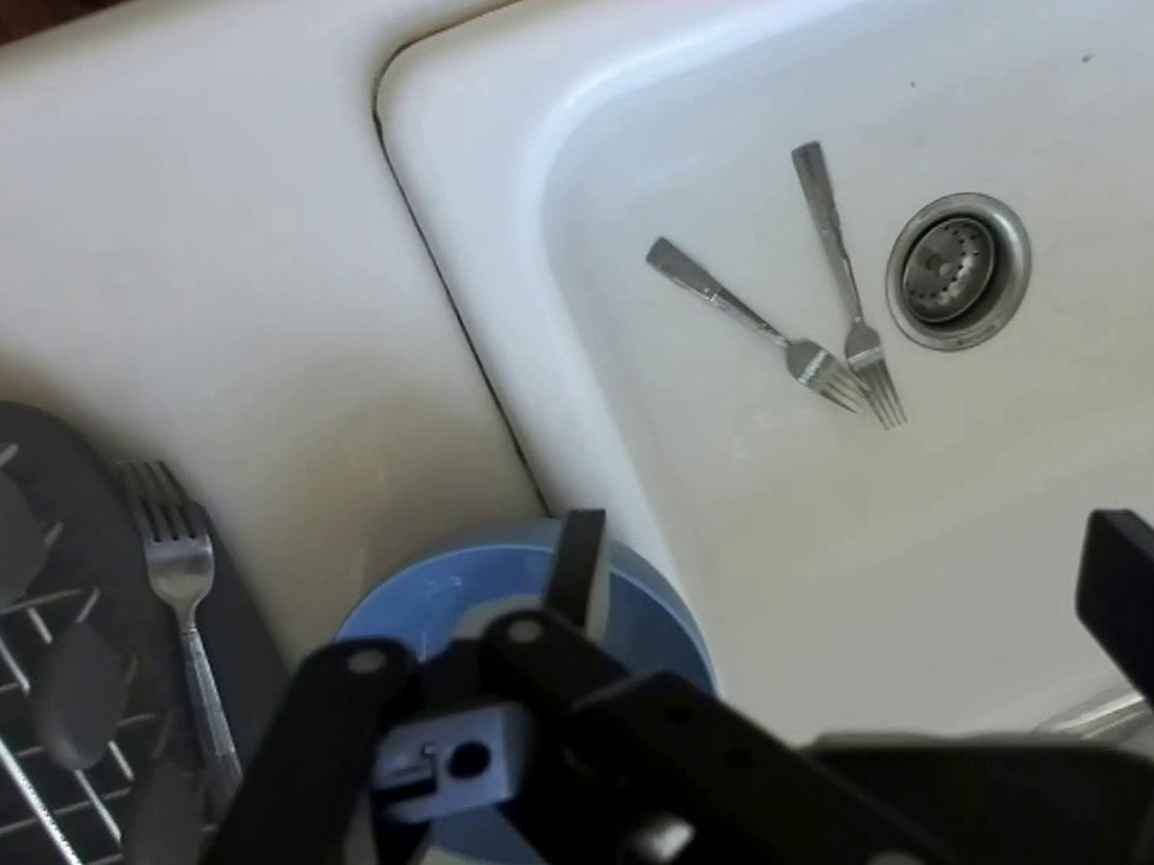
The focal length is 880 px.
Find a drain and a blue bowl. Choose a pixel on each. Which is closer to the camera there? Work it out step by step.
Drain: at (959, 270), depth: about 63.3 cm
Blue bowl: at (424, 594), depth: about 37.6 cm
Comparison: 37.6 < 63.3
Closer: blue bowl
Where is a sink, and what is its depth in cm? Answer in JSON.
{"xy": [1083, 398], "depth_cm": 67.4}
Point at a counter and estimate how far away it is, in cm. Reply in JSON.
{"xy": [185, 230], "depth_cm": 35.8}
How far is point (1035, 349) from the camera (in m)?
0.657
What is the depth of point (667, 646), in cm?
37.2
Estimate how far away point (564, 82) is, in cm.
35.9
